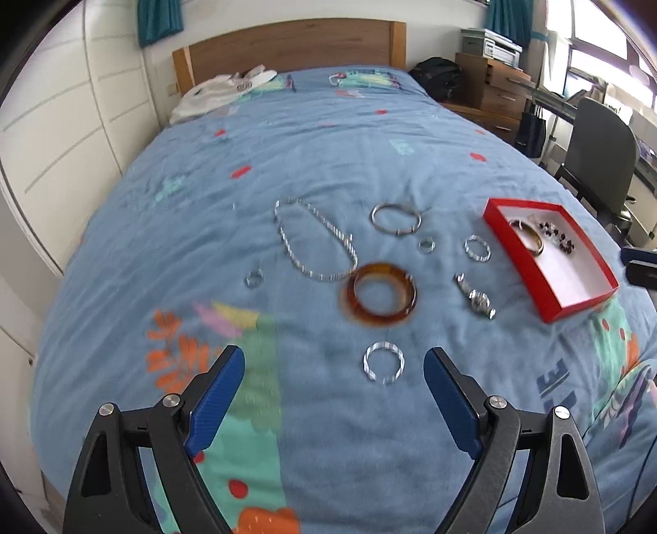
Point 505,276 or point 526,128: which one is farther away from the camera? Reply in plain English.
Point 526,128 is further.
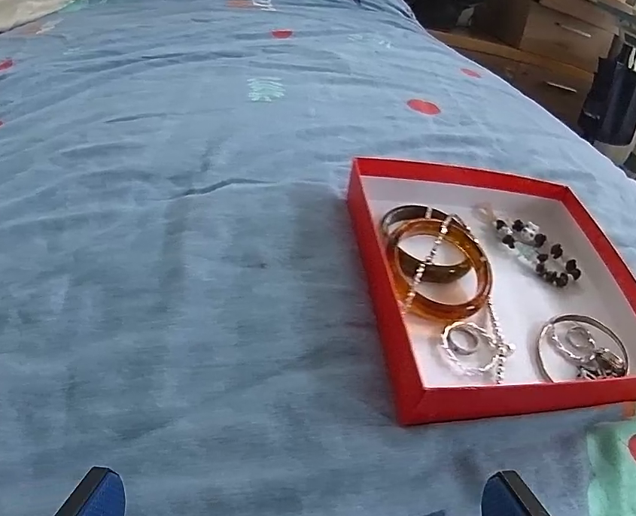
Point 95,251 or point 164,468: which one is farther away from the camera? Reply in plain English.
Point 95,251 is further.
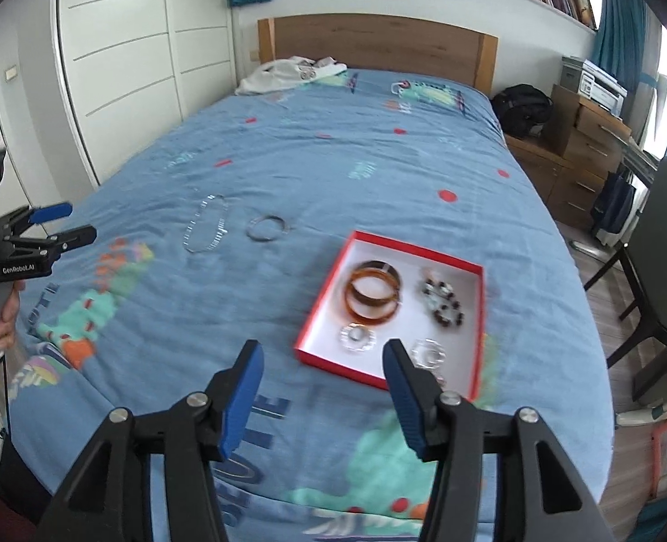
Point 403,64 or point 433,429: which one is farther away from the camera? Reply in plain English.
Point 403,64 is further.
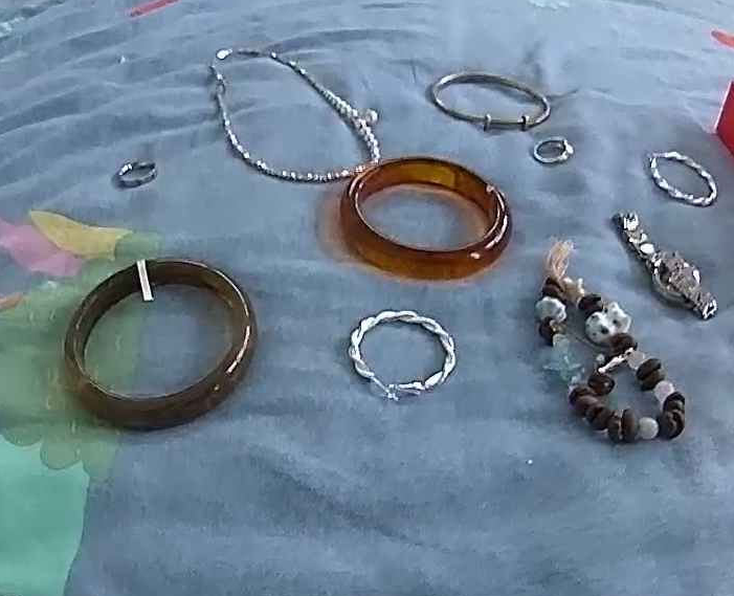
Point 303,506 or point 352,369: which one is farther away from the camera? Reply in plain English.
Point 352,369 is further.
